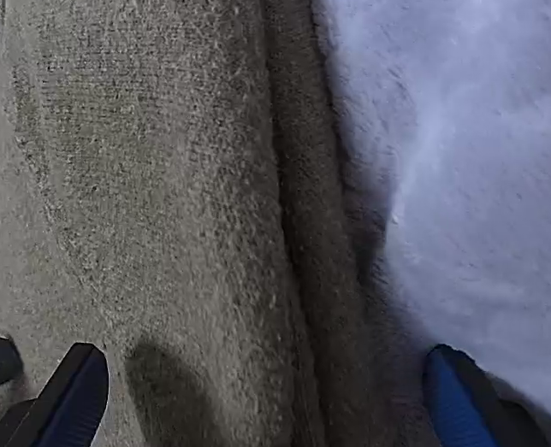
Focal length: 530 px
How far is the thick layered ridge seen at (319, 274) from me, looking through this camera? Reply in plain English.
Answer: The thick layered ridge seen at (319, 274) lies at roughly 0.09 metres from the camera.
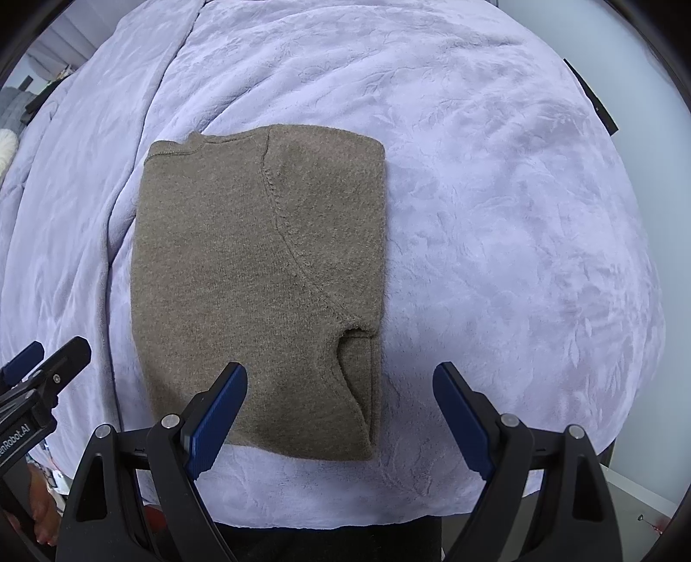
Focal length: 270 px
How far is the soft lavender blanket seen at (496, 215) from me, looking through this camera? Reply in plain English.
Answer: The soft lavender blanket seen at (496, 215) lies at roughly 0.18 metres from the camera.
